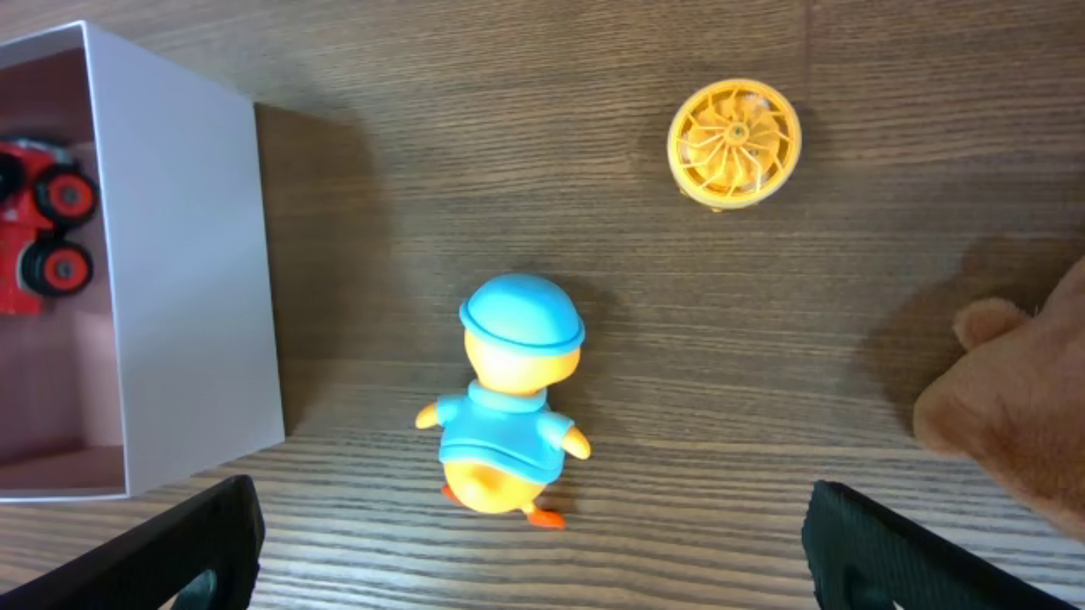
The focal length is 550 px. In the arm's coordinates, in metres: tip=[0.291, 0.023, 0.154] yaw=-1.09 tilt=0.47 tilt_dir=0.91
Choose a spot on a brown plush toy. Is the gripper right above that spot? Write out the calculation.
Brown plush toy: pixel (1001, 412)
Where the gripper would land: (613, 378)
Gap right in the picture ~ 0.131 m
Gap up in the picture ~ 0.000 m
Picture right, in the arm's axes = (cos(yaw), sin(yaw)) = (cos(-1.09), sin(-1.09)) = (0.462, -0.887)
Picture up, in the arm's axes = (-sin(yaw), cos(yaw)) = (0.887, 0.462)
Move = gap right * picture right + gap up * picture up = 0.131 * (0.462, -0.887) + 0.000 * (0.887, 0.462) = (0.061, -0.116) m
New position = tip + move = (0.291, 0.023) + (0.061, -0.116) = (0.352, -0.093) m
Distance to move = sqrt(0.061**2 + (-0.116)**2) = 0.131 m
Lined up (within 0.02 m)? 0.131 >= 0.02, so no
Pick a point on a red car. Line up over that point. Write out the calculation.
Red car: pixel (46, 192)
Where the gripper would land: (613, 378)
Gap right in the picture ~ -0.297 m
Gap up in the picture ~ 0.093 m
Picture right, in the arm's axes = (cos(yaw), sin(yaw)) = (cos(-1.09), sin(-1.09)) = (0.462, -0.887)
Picture up, in the arm's axes = (-sin(yaw), cos(yaw)) = (0.887, 0.462)
Move = gap right * picture right + gap up * picture up = -0.297 * (0.462, -0.887) + 0.093 * (0.887, 0.462) = (-0.055, 0.306) m
New position = tip + move = (0.291, 0.023) + (-0.055, 0.306) = (0.236, 0.329) m
Distance to move = sqrt((-0.055)**2 + 0.306**2) = 0.311 m
Already lined up (within 0.02 m)? 0.311 >= 0.02, so no
